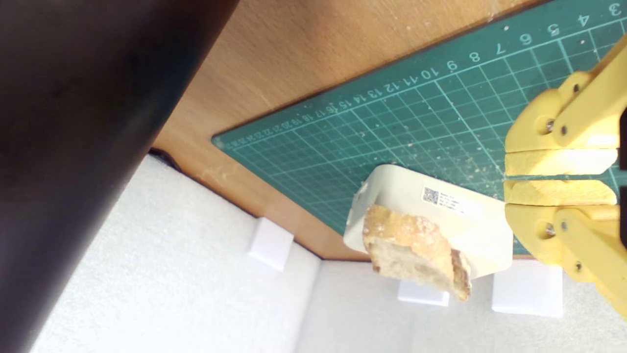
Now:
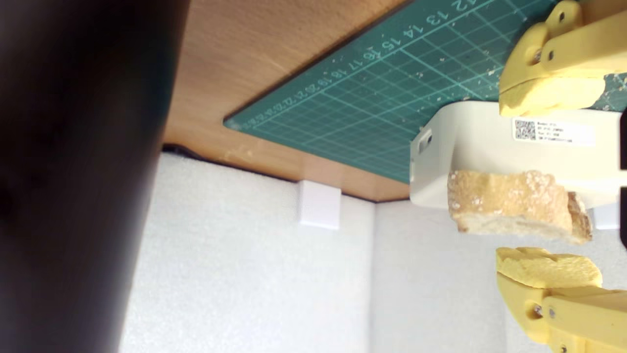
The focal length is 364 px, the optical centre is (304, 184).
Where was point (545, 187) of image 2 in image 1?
[430, 231]
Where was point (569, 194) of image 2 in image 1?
[453, 249]
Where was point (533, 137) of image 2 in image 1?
[435, 202]
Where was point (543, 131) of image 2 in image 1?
[443, 199]
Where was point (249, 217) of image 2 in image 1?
[205, 235]
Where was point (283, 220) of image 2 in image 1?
[235, 247]
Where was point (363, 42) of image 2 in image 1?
[327, 98]
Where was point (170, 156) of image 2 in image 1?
[155, 160]
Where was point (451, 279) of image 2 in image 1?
[369, 338]
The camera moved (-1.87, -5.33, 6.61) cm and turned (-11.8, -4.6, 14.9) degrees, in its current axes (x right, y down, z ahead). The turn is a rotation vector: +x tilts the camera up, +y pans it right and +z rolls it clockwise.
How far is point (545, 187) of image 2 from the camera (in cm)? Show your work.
Same point in image 1: (430, 231)
Lens distortion: small
With the camera's turn undone = (430, 231) rotated by (11.8, 4.6, -14.9) degrees = (462, 118)
Shift in x = 462 - 545 = -83 px
Pixels from centre = 462 - 304 = 158 px
Depth = (focal length * move right - pixels from centre * move ahead) / shift = (364 * (-1.87) - 158 * 6.61) / (-83) = (-680.68 - 1044.38) / (-83) = -1725.06 / (-83) = 20.8 cm
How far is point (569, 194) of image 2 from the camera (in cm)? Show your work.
Same point in image 1: (453, 249)
Lens distortion: small
With the camera's turn undone = (453, 249) rotated by (11.8, 4.6, -14.9) degrees = (490, 130)
Shift in x = 490 - 569 = -79 px
Pixels from centre = 490 - 304 = 186 px
Depth = (focal length * move right - pixels from centre * move ahead) / shift = (364 * (-1.87) - 186 * 6.61) / (-79) = (-680.68 - 1229.46) / (-79) = -1910.14 / (-79) = 24.2 cm
